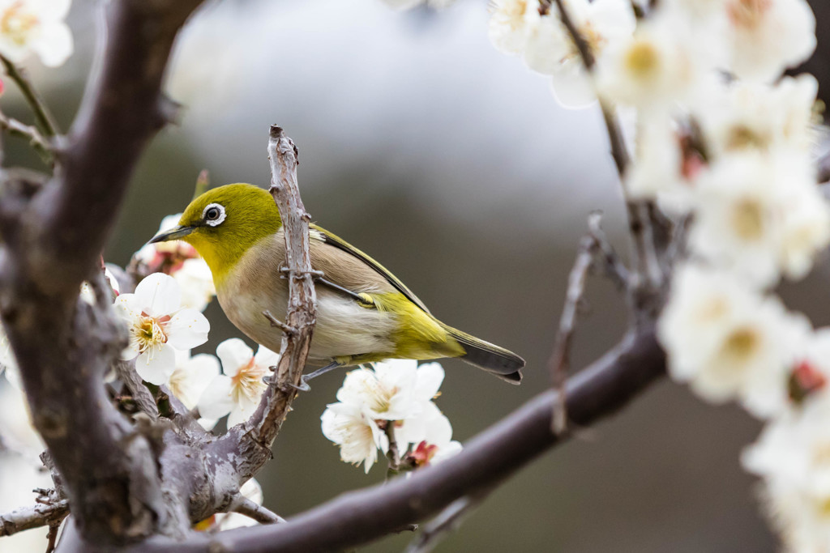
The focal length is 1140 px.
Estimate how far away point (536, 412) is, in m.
0.220
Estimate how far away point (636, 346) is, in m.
0.217
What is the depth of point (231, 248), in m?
0.425
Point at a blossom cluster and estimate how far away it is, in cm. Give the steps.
Pixel: (390, 415)
Edge pixels: (323, 414), (448, 420)
Apparent size = sqrt((448 - 323)**2 + (420 - 414)**2) = 125 px
Real size ~ 3.5 cm
Depth = focal length * real size / apparent size = 1140 * 3.5 / 125 = 31.9 cm
